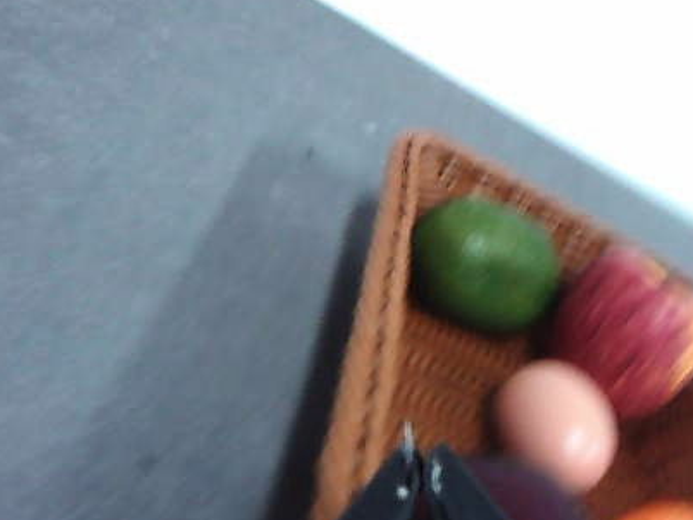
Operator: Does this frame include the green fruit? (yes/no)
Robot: Yes
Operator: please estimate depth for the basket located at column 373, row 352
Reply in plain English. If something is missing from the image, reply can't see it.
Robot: I'd say 9 inches.
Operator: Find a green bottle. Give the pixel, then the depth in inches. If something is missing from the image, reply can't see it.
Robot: can't see it
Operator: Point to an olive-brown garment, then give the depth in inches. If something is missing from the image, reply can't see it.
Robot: can't see it
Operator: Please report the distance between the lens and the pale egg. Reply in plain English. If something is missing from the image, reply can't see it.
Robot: That's 11 inches.
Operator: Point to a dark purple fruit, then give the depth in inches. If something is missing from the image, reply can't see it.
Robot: column 536, row 517, 8 inches
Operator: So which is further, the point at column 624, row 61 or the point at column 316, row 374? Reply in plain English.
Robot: The point at column 624, row 61, it's more distant.
